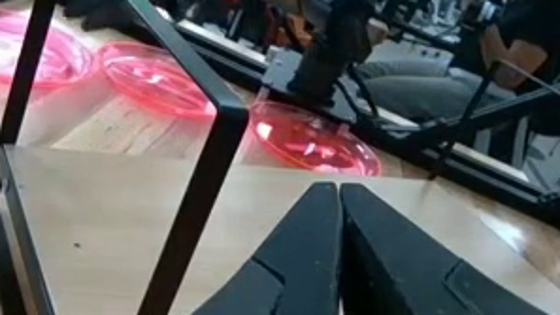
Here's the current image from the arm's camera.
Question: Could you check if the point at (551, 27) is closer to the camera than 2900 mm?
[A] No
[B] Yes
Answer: [B] Yes

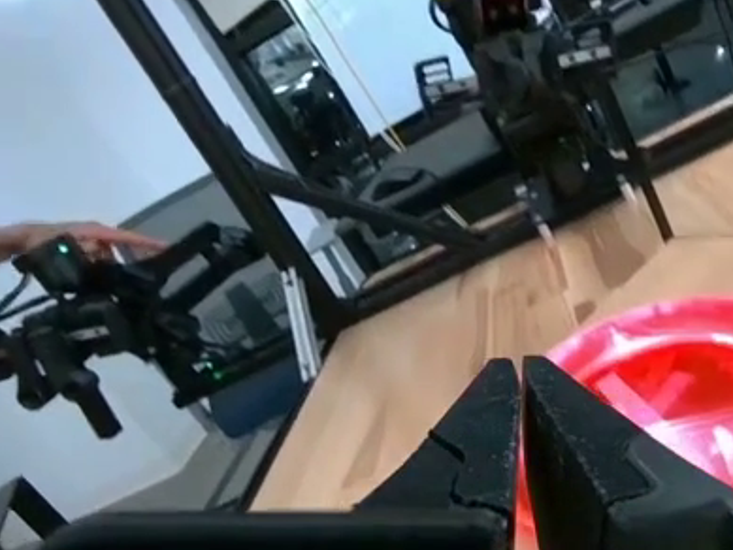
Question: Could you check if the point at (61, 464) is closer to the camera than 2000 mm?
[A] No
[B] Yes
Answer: [A] No

